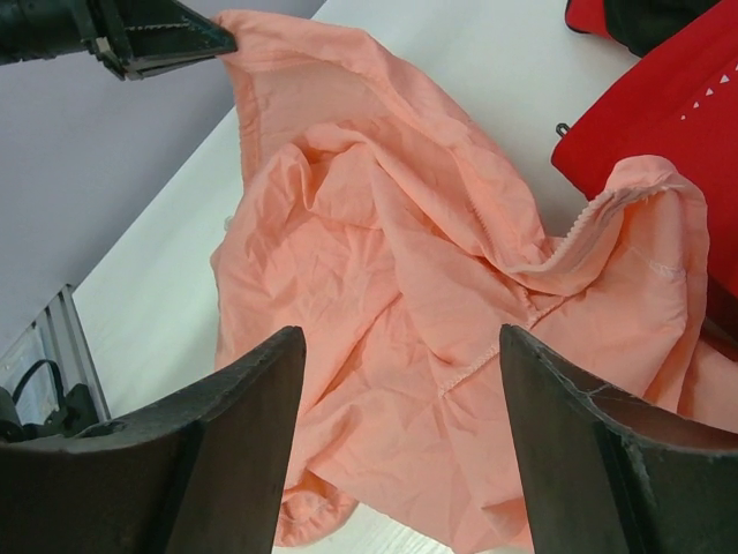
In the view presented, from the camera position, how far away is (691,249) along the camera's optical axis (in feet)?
0.62

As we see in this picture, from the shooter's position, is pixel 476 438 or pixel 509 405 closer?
pixel 509 405

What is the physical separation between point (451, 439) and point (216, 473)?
8.22 inches

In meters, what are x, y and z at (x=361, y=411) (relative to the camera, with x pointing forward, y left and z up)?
(0.332, 0.004, -0.089)

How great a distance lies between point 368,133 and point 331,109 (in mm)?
43

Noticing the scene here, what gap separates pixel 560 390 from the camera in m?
0.09

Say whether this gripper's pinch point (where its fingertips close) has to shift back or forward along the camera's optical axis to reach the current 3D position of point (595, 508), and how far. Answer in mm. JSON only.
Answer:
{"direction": "back", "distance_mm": 77}

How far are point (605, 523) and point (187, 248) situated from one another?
63.1 centimetres

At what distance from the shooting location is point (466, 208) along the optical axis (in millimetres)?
330

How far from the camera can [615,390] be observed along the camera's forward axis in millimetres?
91

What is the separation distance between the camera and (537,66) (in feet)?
1.49

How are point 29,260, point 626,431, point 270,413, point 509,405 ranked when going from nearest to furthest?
point 626,431, point 270,413, point 509,405, point 29,260

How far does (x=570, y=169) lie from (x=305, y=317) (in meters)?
0.24

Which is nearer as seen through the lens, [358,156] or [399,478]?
[399,478]

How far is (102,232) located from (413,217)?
0.60 m

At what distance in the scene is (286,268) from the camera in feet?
1.45

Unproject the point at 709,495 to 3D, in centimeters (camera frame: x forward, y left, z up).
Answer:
(4.7, -3.4, -2.2)

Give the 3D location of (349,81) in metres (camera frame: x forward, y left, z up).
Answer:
(0.413, 0.015, 0.161)

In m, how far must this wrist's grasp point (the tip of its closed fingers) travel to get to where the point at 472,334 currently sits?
0.14

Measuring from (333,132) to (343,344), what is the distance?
0.19m

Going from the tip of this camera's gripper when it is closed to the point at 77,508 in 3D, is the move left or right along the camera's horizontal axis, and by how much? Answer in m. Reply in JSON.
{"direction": "left", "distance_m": 0.040}

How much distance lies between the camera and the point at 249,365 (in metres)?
0.11

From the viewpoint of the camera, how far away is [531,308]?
10.16 inches

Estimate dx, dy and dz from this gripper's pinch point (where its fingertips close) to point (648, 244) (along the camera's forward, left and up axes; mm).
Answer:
(45, -104, 31)

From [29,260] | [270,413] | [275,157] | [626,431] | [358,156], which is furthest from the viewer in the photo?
[29,260]

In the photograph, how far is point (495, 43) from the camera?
0.50 m
